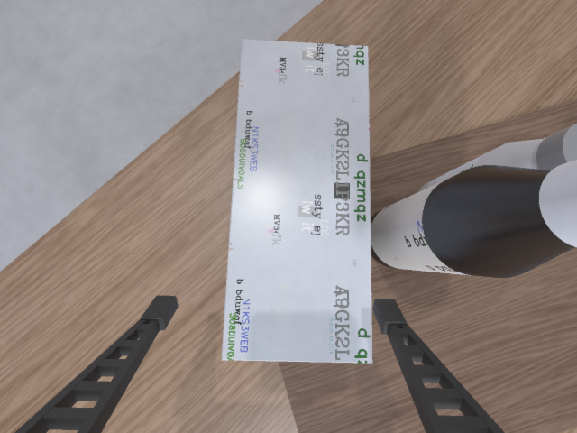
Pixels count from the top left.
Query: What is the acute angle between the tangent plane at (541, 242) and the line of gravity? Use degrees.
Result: 23°
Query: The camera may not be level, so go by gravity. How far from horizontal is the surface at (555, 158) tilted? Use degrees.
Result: 90°
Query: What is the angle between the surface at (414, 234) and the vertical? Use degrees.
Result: 0°
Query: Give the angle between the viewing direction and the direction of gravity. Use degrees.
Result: 9°
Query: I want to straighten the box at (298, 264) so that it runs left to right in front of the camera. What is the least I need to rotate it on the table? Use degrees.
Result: 88°
